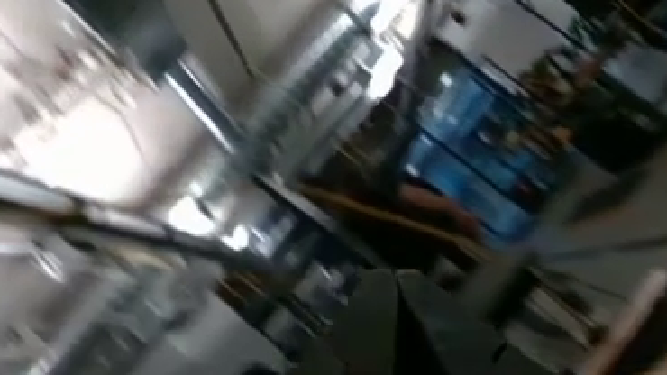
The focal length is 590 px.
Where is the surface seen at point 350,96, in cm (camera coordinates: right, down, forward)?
(15.7, -82.6, 531.7)

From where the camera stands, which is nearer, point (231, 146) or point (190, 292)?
point (231, 146)

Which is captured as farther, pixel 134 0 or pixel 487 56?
pixel 487 56

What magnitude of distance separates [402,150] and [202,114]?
2057 mm

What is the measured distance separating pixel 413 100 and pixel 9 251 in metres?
3.428

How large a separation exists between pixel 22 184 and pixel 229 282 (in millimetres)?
2913

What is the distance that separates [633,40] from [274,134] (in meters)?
2.926

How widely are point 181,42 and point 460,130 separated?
9.292 ft

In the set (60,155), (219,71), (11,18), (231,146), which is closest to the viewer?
(11,18)

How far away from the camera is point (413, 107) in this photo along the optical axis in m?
5.297

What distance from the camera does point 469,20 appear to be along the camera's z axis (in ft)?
16.851

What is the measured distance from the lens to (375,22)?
477.9cm

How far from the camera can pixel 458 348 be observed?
0.239 ft

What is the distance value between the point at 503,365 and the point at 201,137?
433.6 cm

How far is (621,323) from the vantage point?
87.6 cm

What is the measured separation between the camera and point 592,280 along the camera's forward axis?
343.2 cm

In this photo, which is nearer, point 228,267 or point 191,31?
point 191,31

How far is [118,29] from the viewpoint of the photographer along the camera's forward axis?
256.8cm

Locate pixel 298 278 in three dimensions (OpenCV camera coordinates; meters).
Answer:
(-0.287, 0.747, 4.804)

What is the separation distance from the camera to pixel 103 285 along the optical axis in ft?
14.863

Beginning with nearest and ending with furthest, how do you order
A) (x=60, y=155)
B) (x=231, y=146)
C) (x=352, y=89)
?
(x=60, y=155) < (x=231, y=146) < (x=352, y=89)

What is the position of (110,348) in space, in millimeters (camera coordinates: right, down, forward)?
(-1862, 1350, 4898)

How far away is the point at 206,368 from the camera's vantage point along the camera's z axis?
15.824 feet
